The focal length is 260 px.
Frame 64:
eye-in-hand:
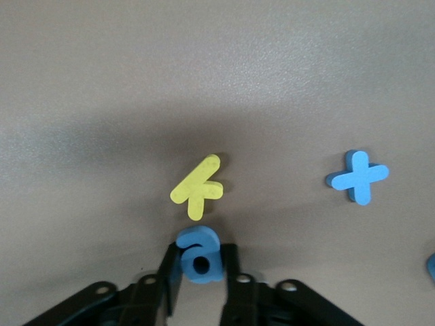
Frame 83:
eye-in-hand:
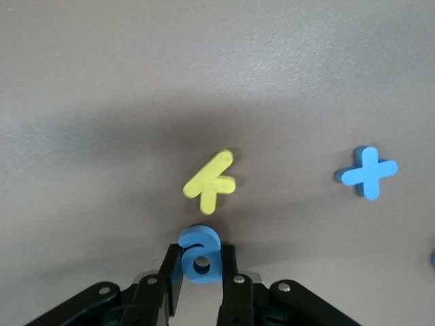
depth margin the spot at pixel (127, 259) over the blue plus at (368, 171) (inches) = 0.9
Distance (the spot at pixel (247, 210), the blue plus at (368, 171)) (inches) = 2.7
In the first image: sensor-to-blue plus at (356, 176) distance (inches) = 5.4
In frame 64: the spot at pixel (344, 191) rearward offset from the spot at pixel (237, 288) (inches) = 1.4
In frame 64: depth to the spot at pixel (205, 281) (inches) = 5.9
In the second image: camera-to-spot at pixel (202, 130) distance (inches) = 5.7
